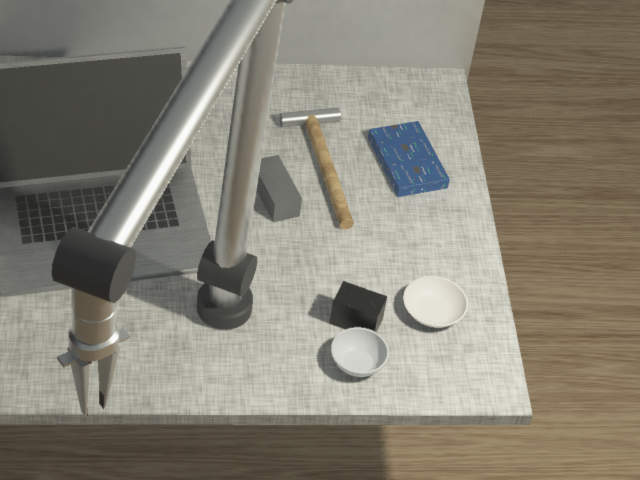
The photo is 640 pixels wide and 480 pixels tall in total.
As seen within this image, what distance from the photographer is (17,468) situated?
2903mm

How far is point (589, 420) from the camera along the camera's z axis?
122.64 inches

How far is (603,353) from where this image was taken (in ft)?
10.638

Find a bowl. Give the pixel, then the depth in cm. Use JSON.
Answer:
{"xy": [359, 351], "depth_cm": 238.7}

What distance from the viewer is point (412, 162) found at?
8.743 feet

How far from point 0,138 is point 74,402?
510mm

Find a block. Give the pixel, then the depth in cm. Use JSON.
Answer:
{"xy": [278, 190], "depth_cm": 255.7}

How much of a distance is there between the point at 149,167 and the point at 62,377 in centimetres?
62.6

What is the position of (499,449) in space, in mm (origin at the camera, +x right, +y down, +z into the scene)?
(367, 429, 3043)

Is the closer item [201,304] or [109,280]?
[109,280]

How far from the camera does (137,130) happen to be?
8.427 feet

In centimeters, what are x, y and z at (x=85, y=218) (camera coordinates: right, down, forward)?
(-39.6, -3.6, 251.4)

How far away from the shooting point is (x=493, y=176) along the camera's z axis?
3.586 meters

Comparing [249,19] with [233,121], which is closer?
[249,19]

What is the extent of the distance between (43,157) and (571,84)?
173.9 cm

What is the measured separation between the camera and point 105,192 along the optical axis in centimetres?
255.9

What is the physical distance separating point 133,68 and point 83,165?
192 mm

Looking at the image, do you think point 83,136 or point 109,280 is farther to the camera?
point 83,136

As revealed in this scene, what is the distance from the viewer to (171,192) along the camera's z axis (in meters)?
2.575
